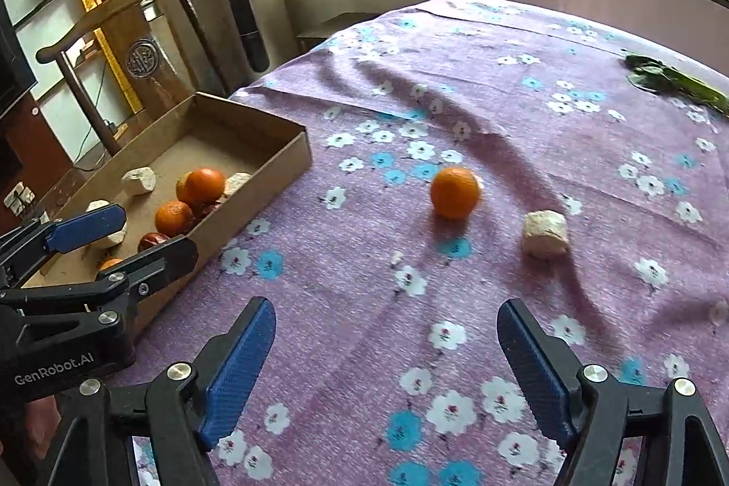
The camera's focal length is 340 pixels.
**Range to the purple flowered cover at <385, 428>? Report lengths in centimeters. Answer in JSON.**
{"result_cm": 15.2}

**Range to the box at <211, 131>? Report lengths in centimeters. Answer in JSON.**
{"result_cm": 36.1}

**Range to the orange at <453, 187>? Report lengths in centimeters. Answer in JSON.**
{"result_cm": 22.3}

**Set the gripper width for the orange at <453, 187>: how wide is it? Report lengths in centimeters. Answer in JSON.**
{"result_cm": 3.3}

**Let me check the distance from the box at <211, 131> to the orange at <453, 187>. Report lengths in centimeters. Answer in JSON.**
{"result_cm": 29.5}

